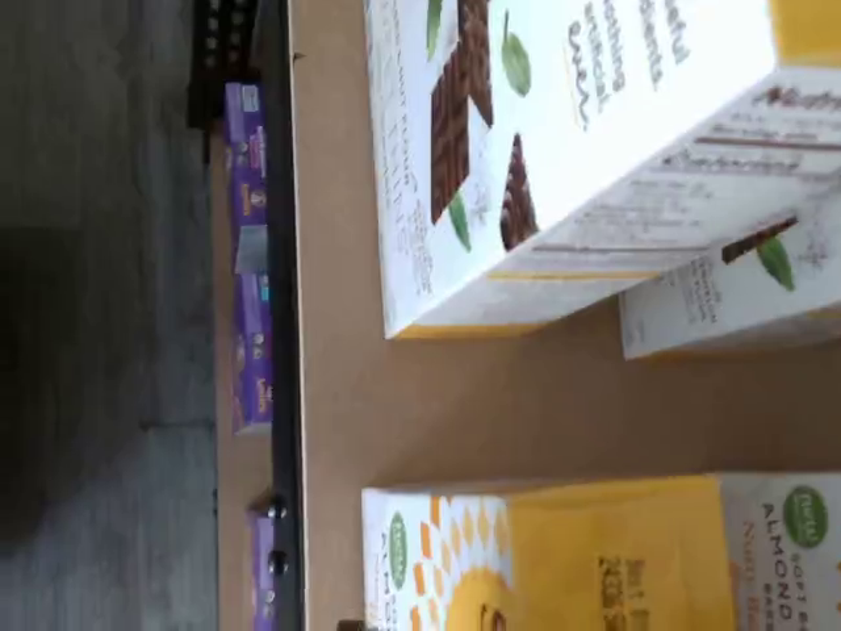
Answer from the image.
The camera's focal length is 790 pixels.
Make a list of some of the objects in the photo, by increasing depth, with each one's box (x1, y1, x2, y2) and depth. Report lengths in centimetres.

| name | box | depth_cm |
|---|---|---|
| yellow and white box | [365, 0, 841, 338] | 15.3 |
| yellow and white box | [620, 201, 841, 359] | 22.1 |
| purple box | [251, 514, 277, 631] | 67.8 |
| purple box | [234, 273, 273, 432] | 70.3 |
| purple box | [225, 83, 268, 272] | 73.5 |

